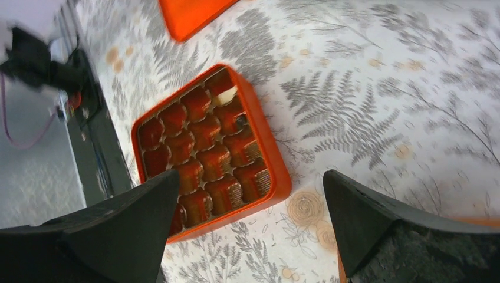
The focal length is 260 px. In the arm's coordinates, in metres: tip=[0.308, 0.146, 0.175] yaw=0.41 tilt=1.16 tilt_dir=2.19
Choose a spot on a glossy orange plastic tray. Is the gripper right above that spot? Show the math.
Glossy orange plastic tray: at (202, 135)
Where the gripper would land: (316, 190)
Gap right in the picture ≈ -0.138 m
Gap up in the picture ≈ 0.074 m
Picture right, in the arm's axes = (cos(yaw), sin(yaw)) = (cos(0.41), sin(0.41)) = (0.917, 0.399)
Picture up, in the arm's axes = (-sin(yaw), cos(yaw)) = (-0.399, 0.917)
Move = gap right × picture right + gap up × picture up = -0.138 × (0.917, 0.399) + 0.074 × (-0.399, 0.917) = (-0.156, 0.013) m
Target = tip + move = (0.308, 0.146) + (-0.156, 0.013) = (0.152, 0.159) m
Length of the move = √((-0.156)² + 0.013²) = 0.157 m
Lined up (within 0.02 m)? 0.157 ≥ 0.02, so no
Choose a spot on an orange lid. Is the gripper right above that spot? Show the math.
Orange lid: at (188, 14)
Where the gripper would land: (316, 190)
Gap right in the picture ≈ -0.204 m
Gap up in the picture ≈ 0.314 m
Picture right, in the arm's axes = (cos(yaw), sin(yaw)) = (cos(0.41), sin(0.41)) = (0.917, 0.399)
Picture up, in the arm's axes = (-sin(yaw), cos(yaw)) = (-0.399, 0.917)
Move = gap right × picture right + gap up × picture up = -0.204 × (0.917, 0.399) + 0.314 × (-0.399, 0.917) = (-0.312, 0.207) m
Target = tip + move = (0.308, 0.146) + (-0.312, 0.207) = (-0.004, 0.353) m
Length of the move = √((-0.312)² + 0.207²) = 0.374 m
Lined up (within 0.02 m)? 0.374 ≥ 0.02, so no
